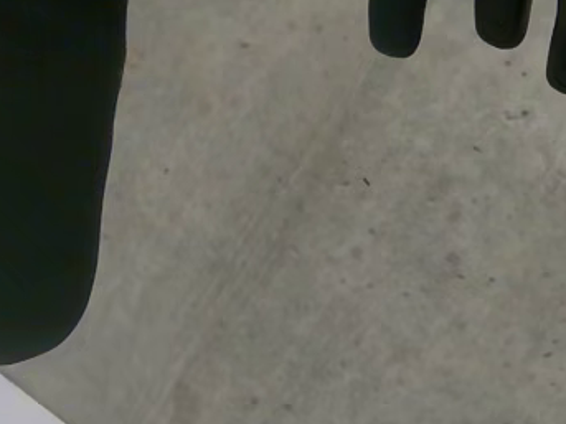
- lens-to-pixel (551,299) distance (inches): 25
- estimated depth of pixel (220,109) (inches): 31
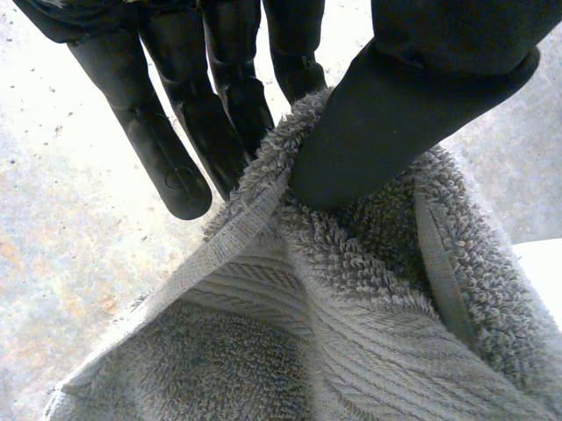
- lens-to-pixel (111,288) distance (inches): 26
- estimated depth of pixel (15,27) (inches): 28
